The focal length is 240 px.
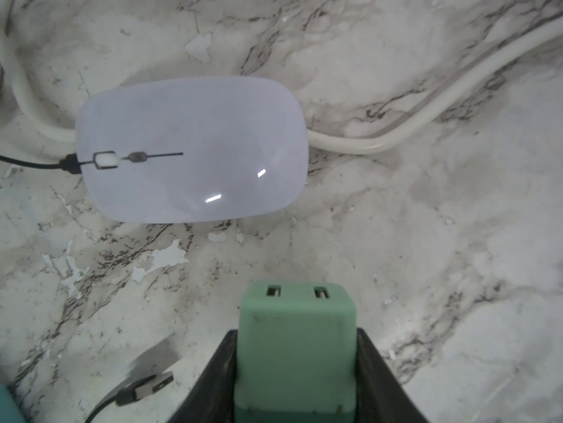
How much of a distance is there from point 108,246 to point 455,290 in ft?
0.599

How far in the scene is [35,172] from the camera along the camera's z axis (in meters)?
0.138

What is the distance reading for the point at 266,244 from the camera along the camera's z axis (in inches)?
4.87

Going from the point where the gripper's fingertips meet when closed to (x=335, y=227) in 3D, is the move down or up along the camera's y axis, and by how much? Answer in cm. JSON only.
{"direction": "up", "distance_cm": 4.3}

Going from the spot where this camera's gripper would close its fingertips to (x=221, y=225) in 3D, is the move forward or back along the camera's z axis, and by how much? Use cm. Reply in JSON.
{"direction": "forward", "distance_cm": 3.1}

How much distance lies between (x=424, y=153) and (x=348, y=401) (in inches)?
4.18

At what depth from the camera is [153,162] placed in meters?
0.104

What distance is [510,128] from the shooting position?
11.2 centimetres

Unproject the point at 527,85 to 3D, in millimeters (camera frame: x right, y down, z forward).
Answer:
(121, -58, 112)

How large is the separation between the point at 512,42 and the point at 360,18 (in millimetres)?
72

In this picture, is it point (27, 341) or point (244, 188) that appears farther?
point (27, 341)

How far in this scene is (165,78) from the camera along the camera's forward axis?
0.130m

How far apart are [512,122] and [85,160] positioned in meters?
0.204

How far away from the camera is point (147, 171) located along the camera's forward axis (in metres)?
0.105

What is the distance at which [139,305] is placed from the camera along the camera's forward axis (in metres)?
0.131

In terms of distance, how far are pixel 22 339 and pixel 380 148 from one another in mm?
217

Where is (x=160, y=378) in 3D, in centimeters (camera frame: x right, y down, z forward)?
(-6.1, 7.8, 12.2)

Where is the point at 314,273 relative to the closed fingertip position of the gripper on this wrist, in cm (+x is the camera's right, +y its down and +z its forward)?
(1.3, -2.1, 2.6)

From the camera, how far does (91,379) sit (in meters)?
0.133

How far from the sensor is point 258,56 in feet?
0.411

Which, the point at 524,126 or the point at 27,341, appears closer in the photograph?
the point at 524,126

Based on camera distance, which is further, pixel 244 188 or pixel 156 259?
pixel 156 259

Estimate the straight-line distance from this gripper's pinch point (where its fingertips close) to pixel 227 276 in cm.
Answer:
4.8

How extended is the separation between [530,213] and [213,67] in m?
0.174

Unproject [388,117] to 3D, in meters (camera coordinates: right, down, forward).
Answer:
(0.055, -0.045, 0.118)
